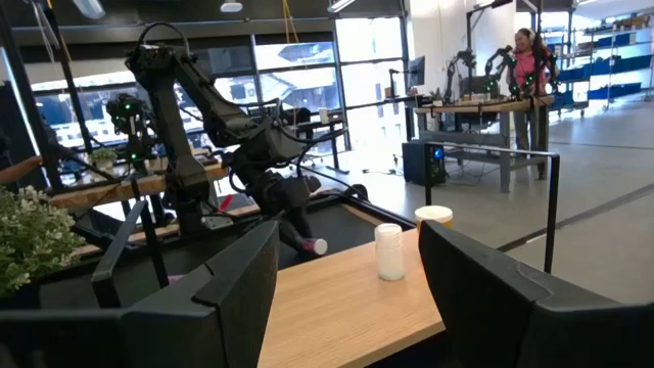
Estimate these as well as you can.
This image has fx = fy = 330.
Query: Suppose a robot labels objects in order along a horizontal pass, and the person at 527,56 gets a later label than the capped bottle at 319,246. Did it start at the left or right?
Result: Left
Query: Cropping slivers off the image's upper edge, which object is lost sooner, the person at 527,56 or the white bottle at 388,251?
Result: The person
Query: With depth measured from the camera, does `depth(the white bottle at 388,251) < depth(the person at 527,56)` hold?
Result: Yes
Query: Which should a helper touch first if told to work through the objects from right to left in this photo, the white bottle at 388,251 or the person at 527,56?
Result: The person
